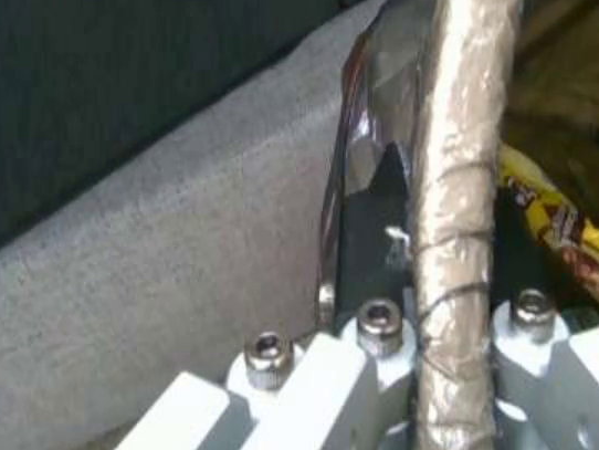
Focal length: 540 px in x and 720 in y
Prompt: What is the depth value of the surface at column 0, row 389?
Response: 0.345 metres

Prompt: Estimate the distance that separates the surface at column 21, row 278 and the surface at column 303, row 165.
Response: 0.157 metres

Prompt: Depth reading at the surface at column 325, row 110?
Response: 0.309 metres

